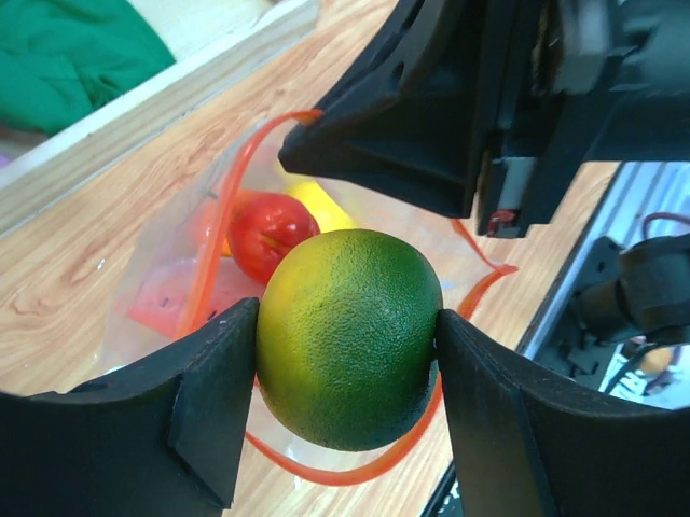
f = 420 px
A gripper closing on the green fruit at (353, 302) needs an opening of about 5.5cm.
